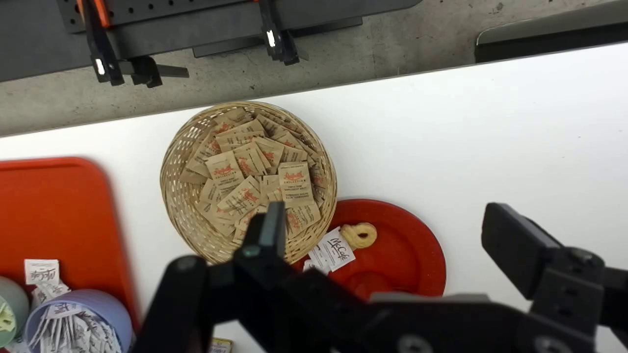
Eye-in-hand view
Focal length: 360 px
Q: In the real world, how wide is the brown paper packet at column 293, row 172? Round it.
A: Approximately 4 centimetres.
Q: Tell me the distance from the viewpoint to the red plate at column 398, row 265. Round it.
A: Somewhere near 57 centimetres.
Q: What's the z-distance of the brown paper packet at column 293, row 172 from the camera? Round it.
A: Approximately 50 centimetres.
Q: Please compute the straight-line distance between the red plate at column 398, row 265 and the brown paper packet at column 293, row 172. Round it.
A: Around 23 centimetres.
